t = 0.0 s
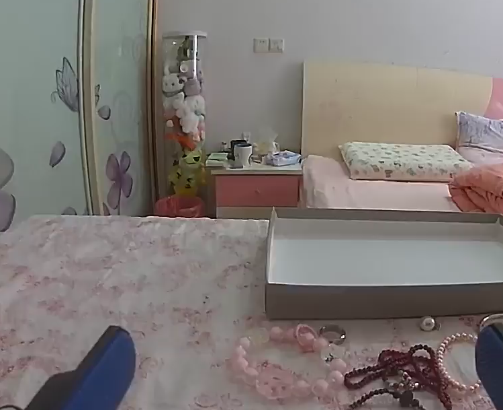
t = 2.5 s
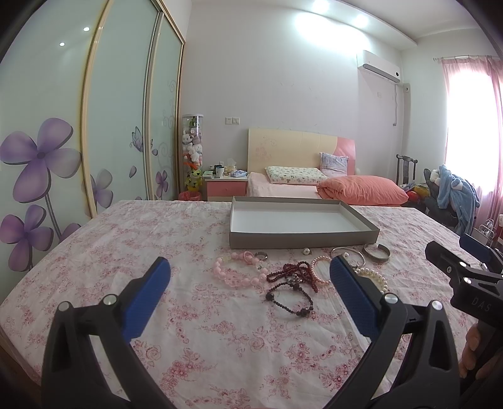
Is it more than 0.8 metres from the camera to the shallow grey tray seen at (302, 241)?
no
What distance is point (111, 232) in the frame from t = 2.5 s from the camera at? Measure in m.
The camera is 0.36 metres from point (111, 232) in the frame from t = 2.5 s.
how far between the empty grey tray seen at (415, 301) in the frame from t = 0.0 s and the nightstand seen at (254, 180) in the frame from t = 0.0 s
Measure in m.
That's roughly 1.83 metres.
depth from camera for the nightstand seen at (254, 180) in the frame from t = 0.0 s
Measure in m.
The camera is 2.15 metres from the nightstand seen at (254, 180) in the frame from t = 0.0 s.
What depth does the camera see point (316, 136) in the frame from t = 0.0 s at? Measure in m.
I'd say 2.35 metres.
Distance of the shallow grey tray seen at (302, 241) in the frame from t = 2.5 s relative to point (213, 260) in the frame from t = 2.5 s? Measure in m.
Estimated: 0.17 metres.
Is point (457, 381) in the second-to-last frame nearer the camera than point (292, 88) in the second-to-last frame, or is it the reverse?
Point (457, 381) in the second-to-last frame sits closer.
